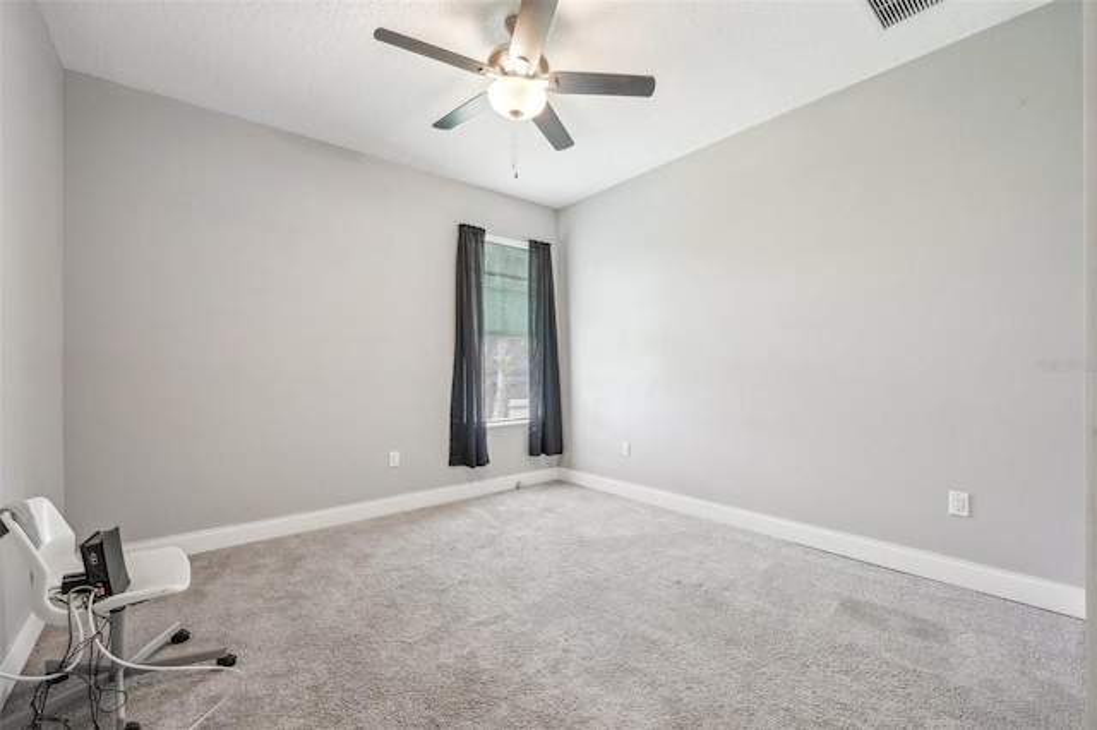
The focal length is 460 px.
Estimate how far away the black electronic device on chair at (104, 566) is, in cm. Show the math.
Edge pixels: (97, 531), (112, 596)
Physical size ≈ 20.3 cm
Apparent size = √((112 − 97)² + (596 − 531)²) = 67 px
Distance from the camera = focal length × physical size / apparent size = 460 × 20.3 / 67 = 139.4 cm
